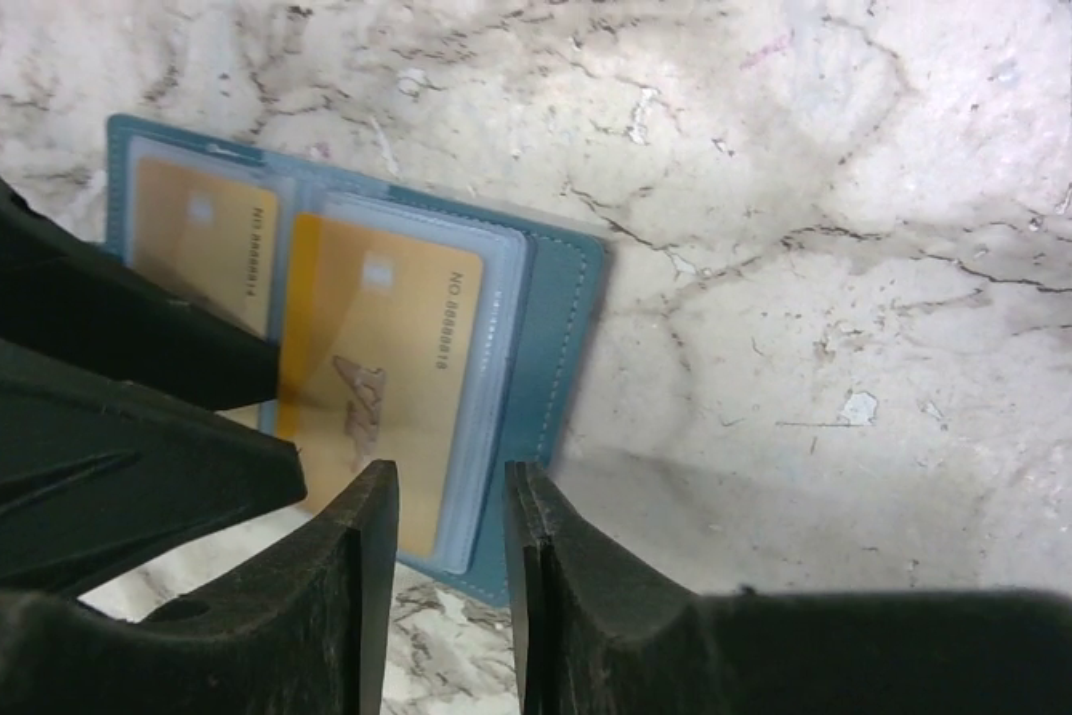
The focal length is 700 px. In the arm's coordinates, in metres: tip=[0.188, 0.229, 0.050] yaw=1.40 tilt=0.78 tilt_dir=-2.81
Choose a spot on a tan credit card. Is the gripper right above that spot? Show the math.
Tan credit card: at (382, 287)
Spot straight below the gripper: (507, 439)
Offset right in the picture: about -0.033 m
Offset up in the picture: about 0.038 m
Picture right, in the arm's axes = (cos(yaw), sin(yaw)) = (cos(1.40), sin(1.40)) = (0.170, 0.985)
Picture up, in the arm's axes = (-sin(yaw), cos(yaw)) = (-0.985, 0.170)
Move = offset right * picture right + offset up * picture up = -0.033 * (0.170, 0.985) + 0.038 * (-0.985, 0.170) = (-0.043, -0.026) m
New position = tip + move = (0.188, 0.229) + (-0.043, -0.026) = (0.145, 0.203) m
Distance to move = sqrt((-0.043)^2 + (-0.026)^2) = 0.050 m
Lined up (within 0.02 m)? 0.050 >= 0.02, so no
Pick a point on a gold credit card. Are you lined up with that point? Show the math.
Gold credit card: at (202, 215)
Spot straight below the gripper: (507, 439)
Offset right in the picture: about -0.091 m
Offset up in the picture: about 0.056 m
Picture right, in the arm's axes = (cos(yaw), sin(yaw)) = (cos(1.40), sin(1.40)) = (0.170, 0.985)
Picture up, in the arm's axes = (-sin(yaw), cos(yaw)) = (-0.985, 0.170)
Move = offset right * picture right + offset up * picture up = -0.091 * (0.170, 0.985) + 0.056 * (-0.985, 0.170) = (-0.071, -0.080) m
New position = tip + move = (0.188, 0.229) + (-0.071, -0.080) = (0.117, 0.149) m
Distance to move = sqrt((-0.071)^2 + (-0.080)^2) = 0.107 m
Lined up (within 0.02 m)? 0.107 >= 0.02, so no
